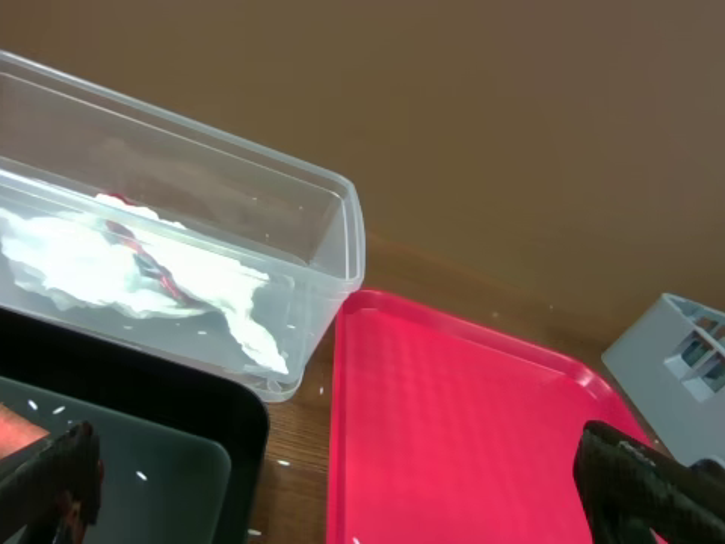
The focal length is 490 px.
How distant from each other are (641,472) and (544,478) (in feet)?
1.084

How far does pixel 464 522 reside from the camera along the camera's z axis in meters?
0.306

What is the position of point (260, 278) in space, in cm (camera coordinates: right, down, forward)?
(-5.8, 0.4, 27.4)

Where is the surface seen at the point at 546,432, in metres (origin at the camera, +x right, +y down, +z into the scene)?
(0.154, 0.135, 0.417)

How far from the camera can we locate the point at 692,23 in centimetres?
51.9

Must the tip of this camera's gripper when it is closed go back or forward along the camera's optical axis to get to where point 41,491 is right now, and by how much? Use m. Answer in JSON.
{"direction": "back", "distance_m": 0.020}

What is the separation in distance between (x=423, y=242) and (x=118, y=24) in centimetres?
42.3

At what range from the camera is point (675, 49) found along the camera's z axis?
1.741ft

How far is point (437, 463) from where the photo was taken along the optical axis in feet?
1.107

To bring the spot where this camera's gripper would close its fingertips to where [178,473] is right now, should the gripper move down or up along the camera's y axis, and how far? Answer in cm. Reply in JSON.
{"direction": "down", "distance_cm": 7.3}

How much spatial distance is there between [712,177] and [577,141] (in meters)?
0.178

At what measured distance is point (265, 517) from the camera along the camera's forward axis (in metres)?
0.258

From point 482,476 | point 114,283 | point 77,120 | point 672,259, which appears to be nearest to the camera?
point 114,283

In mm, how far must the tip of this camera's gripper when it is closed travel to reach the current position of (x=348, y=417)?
253

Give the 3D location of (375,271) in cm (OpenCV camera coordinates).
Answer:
(1.3, -0.1, 54.2)

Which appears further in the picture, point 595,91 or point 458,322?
point 595,91

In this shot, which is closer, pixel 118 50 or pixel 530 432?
pixel 530 432

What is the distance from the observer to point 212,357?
32.3 cm

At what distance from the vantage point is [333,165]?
0.585m

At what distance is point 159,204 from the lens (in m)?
0.437

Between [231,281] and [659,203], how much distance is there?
0.567 m

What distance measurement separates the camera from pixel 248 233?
1.489 feet

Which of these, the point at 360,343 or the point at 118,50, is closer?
the point at 360,343

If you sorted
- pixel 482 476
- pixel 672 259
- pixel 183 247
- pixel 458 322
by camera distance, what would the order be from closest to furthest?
1. pixel 183 247
2. pixel 482 476
3. pixel 458 322
4. pixel 672 259

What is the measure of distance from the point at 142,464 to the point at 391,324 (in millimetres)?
258

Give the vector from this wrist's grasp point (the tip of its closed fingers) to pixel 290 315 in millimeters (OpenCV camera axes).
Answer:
(-38, -8, 198)

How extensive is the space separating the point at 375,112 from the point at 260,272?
13.48 inches
